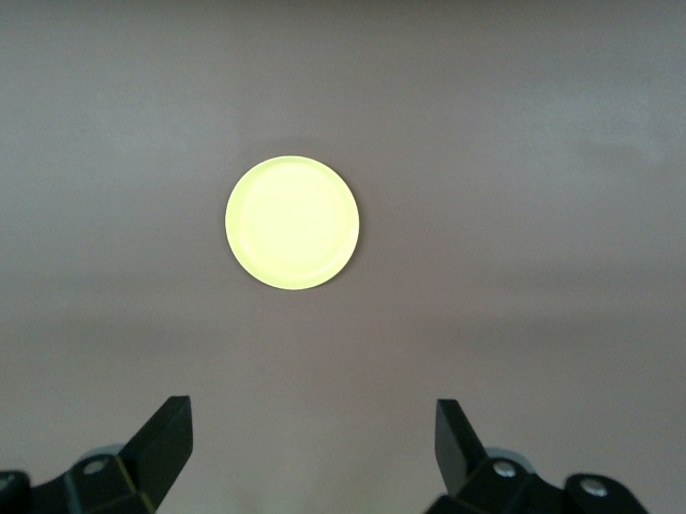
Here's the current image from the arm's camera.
**How do I reposition the tool tip sideways and up or down so it's aimed at the yellow plate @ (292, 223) in inches?**
left 2.4, up 2.4

**How far is the yellow plate in front of your fingers, counting only the gripper's forward direction in inches?**
17.1

